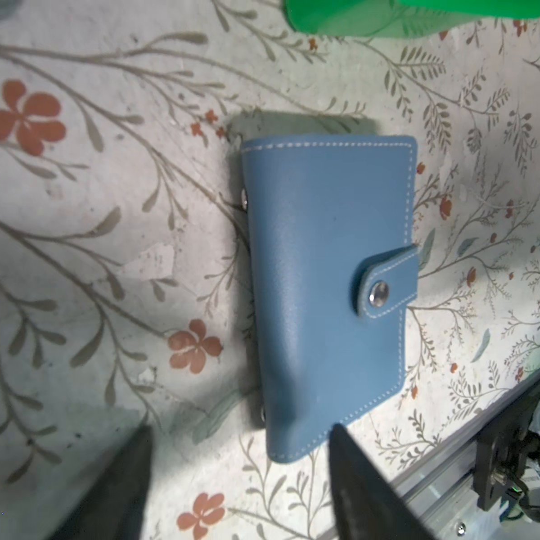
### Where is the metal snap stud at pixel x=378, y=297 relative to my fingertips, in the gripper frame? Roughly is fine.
0.05 m to the right, 0.03 m up, 0.04 m forward

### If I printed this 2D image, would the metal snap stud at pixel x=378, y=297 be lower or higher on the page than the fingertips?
higher

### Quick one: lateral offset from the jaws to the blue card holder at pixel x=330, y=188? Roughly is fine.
0.03 m to the right

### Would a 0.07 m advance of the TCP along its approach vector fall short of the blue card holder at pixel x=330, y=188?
nope

